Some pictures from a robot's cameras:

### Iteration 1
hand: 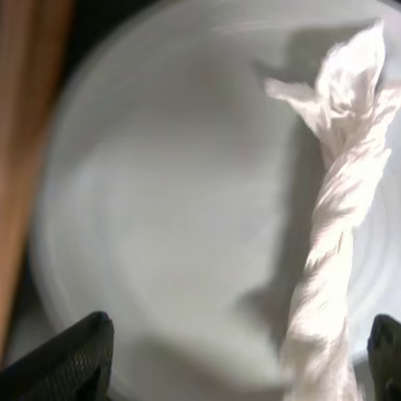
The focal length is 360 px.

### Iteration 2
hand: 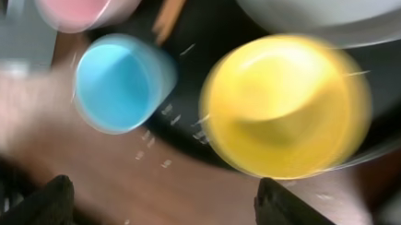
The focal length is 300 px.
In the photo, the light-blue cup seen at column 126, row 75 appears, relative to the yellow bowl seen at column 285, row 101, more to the left.
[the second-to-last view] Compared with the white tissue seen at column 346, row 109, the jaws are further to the left in the image.
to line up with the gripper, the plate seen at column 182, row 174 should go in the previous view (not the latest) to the right.
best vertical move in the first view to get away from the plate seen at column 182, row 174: down
